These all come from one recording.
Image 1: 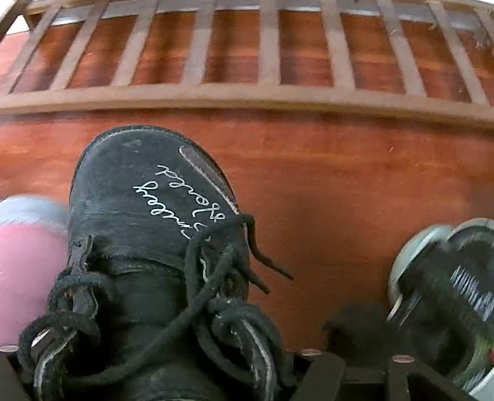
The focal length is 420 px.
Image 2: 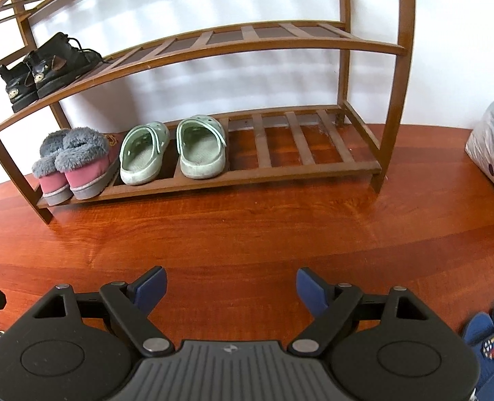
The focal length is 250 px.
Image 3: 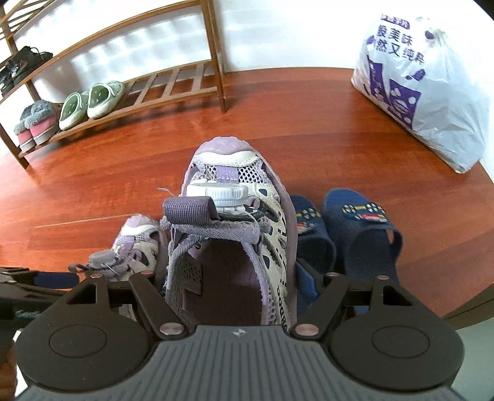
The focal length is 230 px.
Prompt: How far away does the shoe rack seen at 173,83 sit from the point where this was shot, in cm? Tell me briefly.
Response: 49.5 centimetres or so.

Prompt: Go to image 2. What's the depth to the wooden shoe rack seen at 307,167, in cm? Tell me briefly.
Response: Roughly 39.2 centimetres from the viewpoint.

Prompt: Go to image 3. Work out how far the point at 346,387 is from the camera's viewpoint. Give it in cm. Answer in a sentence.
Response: The camera is 3.3 centimetres from the point at 346,387.

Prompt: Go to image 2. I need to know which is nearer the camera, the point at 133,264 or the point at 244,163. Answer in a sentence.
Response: The point at 133,264 is closest.

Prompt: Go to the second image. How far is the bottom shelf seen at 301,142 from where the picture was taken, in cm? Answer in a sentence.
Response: The camera is 44.6 centimetres from the bottom shelf seen at 301,142.

